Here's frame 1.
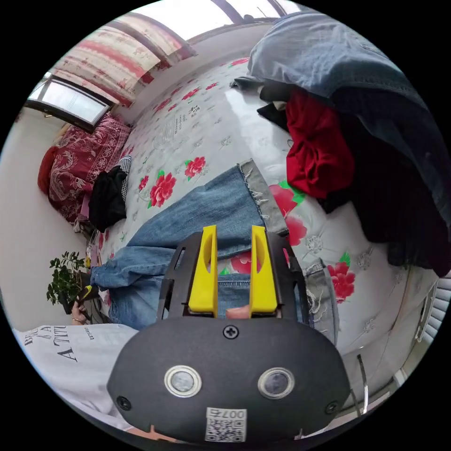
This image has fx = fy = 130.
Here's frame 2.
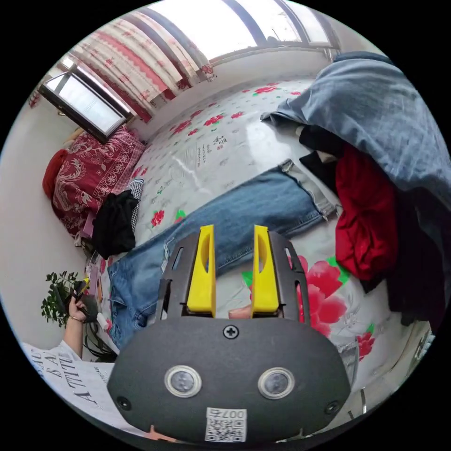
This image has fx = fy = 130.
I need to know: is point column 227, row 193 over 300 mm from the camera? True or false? True.
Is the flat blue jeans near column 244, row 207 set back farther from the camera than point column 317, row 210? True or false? True.
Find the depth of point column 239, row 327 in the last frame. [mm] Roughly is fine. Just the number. 46
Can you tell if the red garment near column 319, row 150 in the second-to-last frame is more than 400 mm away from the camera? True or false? False.
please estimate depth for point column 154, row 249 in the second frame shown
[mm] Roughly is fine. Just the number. 423
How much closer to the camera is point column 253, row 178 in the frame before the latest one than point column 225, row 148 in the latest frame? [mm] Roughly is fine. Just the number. 199
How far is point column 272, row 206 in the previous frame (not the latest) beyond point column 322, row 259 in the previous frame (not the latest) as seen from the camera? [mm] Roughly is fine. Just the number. 49
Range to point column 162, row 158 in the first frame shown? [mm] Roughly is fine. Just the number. 466
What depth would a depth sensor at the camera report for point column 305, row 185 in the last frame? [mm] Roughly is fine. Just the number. 280
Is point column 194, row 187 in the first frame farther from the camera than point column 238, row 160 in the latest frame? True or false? False.
